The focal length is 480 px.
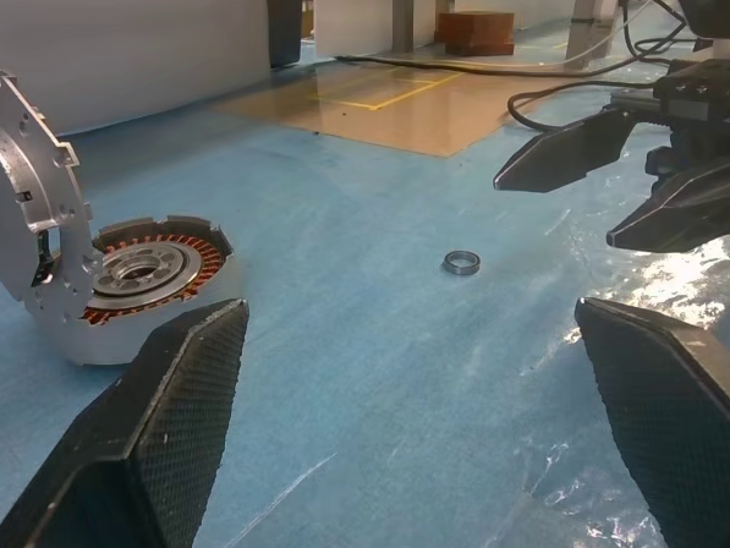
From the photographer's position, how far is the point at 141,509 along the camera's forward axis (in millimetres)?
60

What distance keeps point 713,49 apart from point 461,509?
0.230 meters

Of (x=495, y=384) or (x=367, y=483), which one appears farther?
(x=495, y=384)

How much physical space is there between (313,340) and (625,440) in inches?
6.33

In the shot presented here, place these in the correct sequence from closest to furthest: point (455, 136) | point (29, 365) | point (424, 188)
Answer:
point (29, 365) < point (424, 188) < point (455, 136)

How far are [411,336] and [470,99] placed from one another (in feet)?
1.526

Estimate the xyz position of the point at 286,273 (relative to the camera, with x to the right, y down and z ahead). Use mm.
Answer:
(-45, 0, 279)

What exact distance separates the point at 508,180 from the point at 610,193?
17.3cm

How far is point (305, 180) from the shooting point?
1.322 ft

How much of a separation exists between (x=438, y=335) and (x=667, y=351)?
156mm

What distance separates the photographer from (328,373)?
208 millimetres

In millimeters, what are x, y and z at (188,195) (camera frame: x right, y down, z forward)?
(-144, -64, 388)

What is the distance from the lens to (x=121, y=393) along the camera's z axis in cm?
6.6

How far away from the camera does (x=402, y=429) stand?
0.595ft

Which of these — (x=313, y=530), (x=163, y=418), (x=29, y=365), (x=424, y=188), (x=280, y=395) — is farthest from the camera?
(x=424, y=188)

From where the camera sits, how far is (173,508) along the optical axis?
2.60 inches

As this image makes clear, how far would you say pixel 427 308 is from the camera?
24.5cm

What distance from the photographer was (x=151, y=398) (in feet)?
0.211

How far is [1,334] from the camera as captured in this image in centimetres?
24.0

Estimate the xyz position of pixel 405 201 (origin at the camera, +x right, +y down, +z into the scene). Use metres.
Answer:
(0.030, -0.054, 0.358)

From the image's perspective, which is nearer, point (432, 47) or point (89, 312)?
point (89, 312)

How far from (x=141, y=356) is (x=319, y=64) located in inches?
34.76

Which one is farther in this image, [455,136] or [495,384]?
[455,136]
